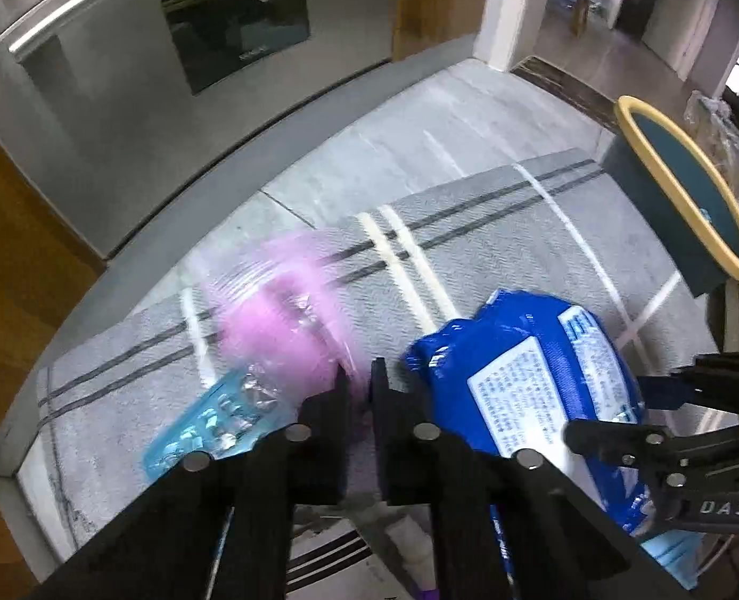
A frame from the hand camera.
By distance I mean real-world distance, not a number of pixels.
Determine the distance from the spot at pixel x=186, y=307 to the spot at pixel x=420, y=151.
507 millimeters
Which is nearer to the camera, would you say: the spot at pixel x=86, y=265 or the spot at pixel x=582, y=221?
The spot at pixel x=582, y=221
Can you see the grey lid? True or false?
False
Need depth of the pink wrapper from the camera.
165 millimeters
